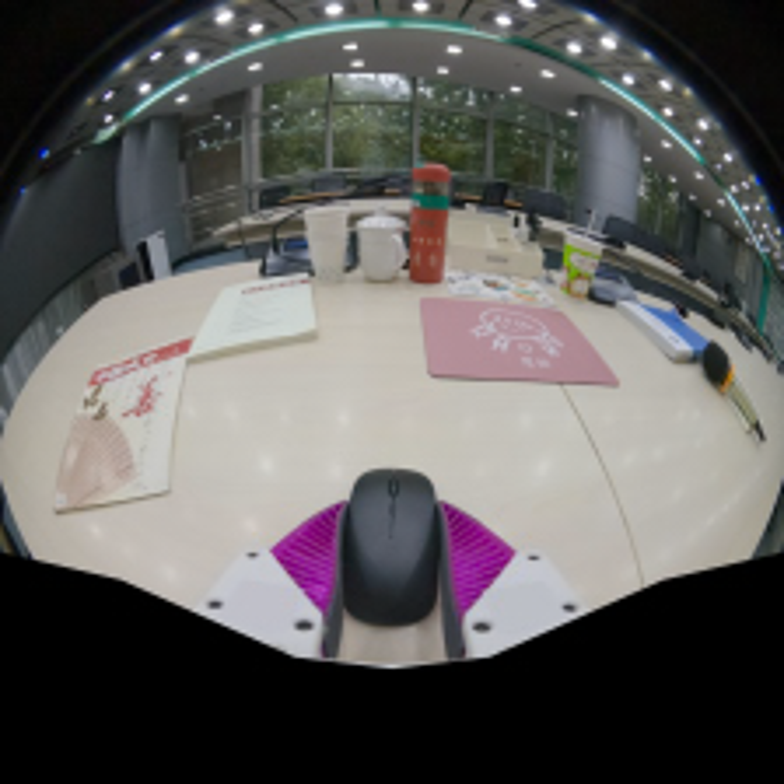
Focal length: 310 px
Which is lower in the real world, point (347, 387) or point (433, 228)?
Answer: point (347, 387)
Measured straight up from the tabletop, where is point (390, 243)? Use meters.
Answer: about 0.077 meters
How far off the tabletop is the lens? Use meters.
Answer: about 0.196 meters
